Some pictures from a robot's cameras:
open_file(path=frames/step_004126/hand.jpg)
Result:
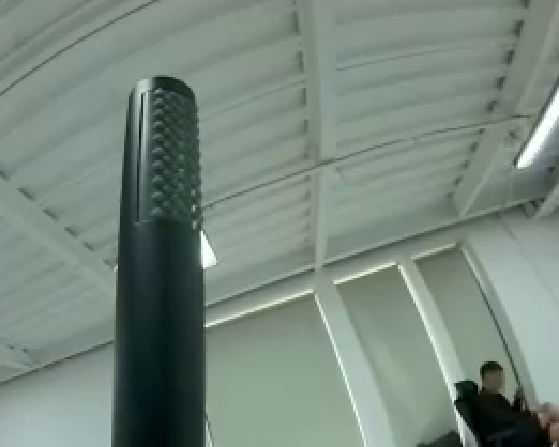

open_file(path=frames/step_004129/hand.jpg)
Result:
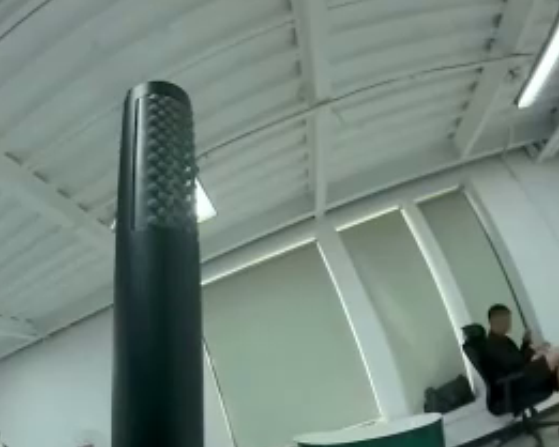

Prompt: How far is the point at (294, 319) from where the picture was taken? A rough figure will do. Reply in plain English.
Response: In camera coordinates, the point at (294, 319) has a depth of 3.6 m.

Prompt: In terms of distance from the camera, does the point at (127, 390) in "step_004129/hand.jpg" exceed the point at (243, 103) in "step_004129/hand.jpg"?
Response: No.

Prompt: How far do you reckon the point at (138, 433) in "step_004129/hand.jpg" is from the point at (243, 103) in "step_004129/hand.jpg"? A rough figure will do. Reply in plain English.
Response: The straight-line distance between the point at (138, 433) in "step_004129/hand.jpg" and the point at (243, 103) in "step_004129/hand.jpg" is 2.6 m.

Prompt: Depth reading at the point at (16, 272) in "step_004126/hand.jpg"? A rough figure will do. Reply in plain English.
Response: Along the camera's viewing axis, the point at (16, 272) in "step_004126/hand.jpg" is 2.2 m out.

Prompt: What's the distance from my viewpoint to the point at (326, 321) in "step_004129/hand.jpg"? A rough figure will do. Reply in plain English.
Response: The image puts the point at (326, 321) in "step_004129/hand.jpg" at a depth of 3.6 m.

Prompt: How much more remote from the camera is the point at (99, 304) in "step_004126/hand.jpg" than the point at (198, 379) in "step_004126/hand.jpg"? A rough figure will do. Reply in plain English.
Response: The additional distance from the camera to the point at (99, 304) in "step_004126/hand.jpg", beyond the point at (198, 379) in "step_004126/hand.jpg", is 3.0 m.

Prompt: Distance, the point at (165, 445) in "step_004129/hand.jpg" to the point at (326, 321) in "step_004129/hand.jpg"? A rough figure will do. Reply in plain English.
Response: The point at (165, 445) in "step_004129/hand.jpg" and the point at (326, 321) in "step_004129/hand.jpg" sit about 3.7 m from each other.

